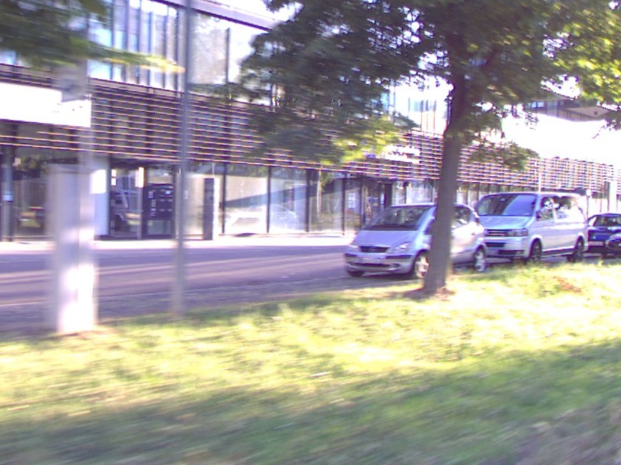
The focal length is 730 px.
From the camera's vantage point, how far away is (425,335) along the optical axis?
867cm

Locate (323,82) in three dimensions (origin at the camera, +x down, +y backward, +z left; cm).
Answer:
(-204, -1051, -15)

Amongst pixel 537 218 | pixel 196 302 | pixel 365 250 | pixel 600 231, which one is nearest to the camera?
pixel 196 302

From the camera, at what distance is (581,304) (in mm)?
11870

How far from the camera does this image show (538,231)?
19723mm

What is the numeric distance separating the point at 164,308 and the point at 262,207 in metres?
20.3

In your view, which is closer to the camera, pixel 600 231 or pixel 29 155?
pixel 29 155

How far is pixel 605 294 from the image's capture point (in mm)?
13356

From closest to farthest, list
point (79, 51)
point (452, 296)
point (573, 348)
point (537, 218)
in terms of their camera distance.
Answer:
point (79, 51) → point (573, 348) → point (452, 296) → point (537, 218)

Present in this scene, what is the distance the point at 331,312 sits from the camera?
9.45m

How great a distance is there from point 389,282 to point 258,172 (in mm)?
16712

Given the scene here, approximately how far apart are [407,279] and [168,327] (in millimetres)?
6795

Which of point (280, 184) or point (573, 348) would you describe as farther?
point (280, 184)

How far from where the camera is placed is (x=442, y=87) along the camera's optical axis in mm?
12371

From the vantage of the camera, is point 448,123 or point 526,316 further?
point 448,123

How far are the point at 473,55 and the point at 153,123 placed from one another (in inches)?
565

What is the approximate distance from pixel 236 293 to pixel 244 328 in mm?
3713

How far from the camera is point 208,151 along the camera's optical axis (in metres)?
26.0

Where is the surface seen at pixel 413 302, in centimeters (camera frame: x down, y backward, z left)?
(95, -1092, -139)

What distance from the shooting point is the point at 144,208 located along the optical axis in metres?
24.0

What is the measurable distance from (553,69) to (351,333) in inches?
242

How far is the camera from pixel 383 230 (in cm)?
1610

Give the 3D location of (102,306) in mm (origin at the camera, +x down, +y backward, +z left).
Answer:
(1005, -9754, 2844)
